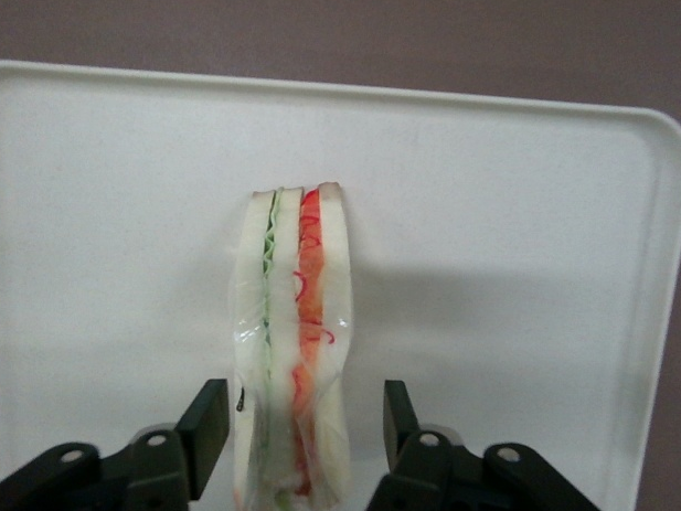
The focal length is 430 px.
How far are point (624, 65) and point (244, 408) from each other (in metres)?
0.251

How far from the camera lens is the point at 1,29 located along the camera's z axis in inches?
8.29

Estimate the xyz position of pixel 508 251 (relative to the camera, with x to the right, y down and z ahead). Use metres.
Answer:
(0.093, -0.002, 0.236)

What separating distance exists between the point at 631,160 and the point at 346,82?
160mm

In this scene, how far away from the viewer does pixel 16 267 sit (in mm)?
225

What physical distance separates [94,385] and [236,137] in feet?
0.518

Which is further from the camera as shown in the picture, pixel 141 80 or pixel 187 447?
pixel 141 80

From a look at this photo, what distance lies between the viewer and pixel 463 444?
232 millimetres

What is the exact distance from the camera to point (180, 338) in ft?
0.768

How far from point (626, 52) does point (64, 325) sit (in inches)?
13.07

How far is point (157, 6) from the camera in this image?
21.2 cm

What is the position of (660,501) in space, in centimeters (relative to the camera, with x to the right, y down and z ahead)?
(19.6, 15.1, 26.1)

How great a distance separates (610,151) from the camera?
231 mm

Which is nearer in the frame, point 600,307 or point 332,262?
point 332,262

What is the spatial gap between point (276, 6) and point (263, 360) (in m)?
0.173

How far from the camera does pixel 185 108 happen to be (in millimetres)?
218

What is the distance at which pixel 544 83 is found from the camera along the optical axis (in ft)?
0.737

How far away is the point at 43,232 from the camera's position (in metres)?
0.223

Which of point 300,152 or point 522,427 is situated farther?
point 522,427

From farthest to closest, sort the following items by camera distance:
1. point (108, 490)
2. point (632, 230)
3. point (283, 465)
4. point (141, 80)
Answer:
point (632, 230) → point (141, 80) → point (283, 465) → point (108, 490)

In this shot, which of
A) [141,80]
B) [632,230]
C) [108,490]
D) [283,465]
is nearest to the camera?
[108,490]

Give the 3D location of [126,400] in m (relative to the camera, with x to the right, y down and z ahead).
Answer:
(-0.120, 0.081, 0.237)

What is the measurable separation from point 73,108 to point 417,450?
0.739ft
